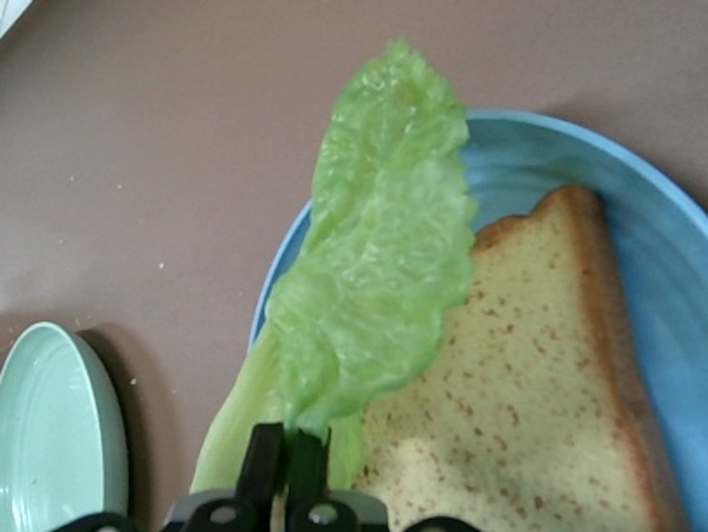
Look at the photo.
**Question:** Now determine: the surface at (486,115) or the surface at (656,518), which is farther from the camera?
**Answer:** the surface at (486,115)

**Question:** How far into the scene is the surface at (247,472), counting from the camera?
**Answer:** about 138 mm

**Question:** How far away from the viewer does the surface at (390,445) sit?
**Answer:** about 222 mm

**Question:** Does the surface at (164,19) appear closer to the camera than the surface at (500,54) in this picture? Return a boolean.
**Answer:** false

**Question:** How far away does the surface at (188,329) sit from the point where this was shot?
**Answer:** about 362 mm

